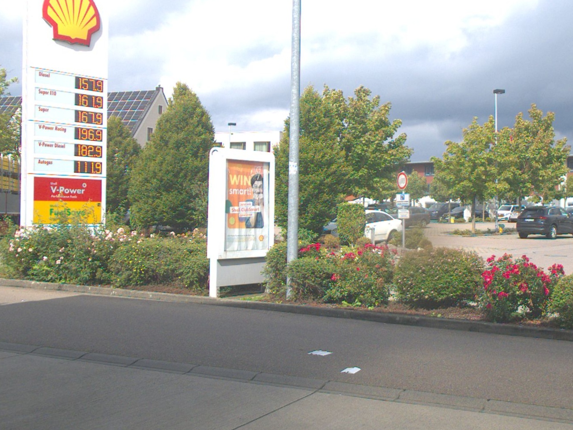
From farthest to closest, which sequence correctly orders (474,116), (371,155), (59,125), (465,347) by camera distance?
(474,116) → (371,155) → (59,125) → (465,347)

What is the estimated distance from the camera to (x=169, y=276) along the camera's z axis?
14.0 meters

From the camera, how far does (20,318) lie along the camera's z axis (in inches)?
422

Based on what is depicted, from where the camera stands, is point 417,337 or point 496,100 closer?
point 417,337

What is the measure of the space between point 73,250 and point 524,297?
946 centimetres

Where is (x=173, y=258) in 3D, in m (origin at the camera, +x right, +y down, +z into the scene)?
(-2.23, 0.81, 14.01)

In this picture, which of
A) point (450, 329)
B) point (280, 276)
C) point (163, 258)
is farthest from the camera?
point (163, 258)

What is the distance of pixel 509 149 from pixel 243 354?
1447 inches

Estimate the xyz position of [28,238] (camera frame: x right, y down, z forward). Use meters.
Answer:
(-5.52, 0.47, 15.39)

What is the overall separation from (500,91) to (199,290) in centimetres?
3213

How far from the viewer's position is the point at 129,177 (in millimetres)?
38171

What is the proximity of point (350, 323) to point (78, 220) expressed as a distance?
289 inches

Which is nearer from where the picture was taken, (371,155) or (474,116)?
(371,155)

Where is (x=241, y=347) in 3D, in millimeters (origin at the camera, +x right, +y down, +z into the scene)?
(-528, 1479, 8256)

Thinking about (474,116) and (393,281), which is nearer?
(393,281)

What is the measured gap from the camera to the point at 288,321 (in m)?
10.1

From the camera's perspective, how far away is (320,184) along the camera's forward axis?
26379mm

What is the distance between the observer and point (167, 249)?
1423 centimetres

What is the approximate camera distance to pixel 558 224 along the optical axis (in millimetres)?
35195

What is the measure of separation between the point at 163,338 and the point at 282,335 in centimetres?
147

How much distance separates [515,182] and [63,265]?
3333 centimetres

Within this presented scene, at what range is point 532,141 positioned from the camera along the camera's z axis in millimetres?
41193

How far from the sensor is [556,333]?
27.8ft
